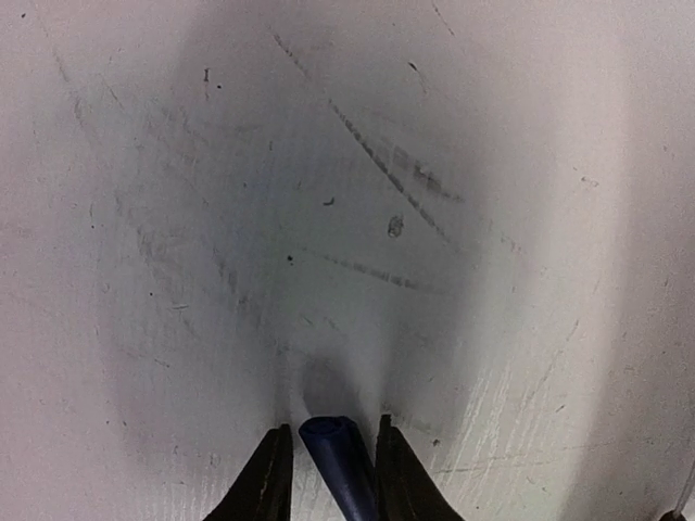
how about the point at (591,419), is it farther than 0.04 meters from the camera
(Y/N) Y
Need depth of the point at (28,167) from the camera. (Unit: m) 0.08
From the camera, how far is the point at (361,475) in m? 0.09
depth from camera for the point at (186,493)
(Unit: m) 0.10
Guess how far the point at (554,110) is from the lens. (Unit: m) 0.09
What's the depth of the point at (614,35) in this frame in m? 0.09
